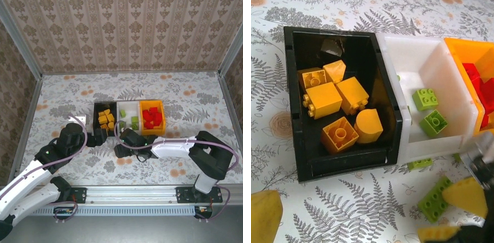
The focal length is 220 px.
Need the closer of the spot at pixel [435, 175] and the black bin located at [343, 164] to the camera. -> black bin located at [343, 164]
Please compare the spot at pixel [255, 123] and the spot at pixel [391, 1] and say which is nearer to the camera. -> spot at pixel [255, 123]
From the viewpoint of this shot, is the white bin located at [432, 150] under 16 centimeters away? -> no
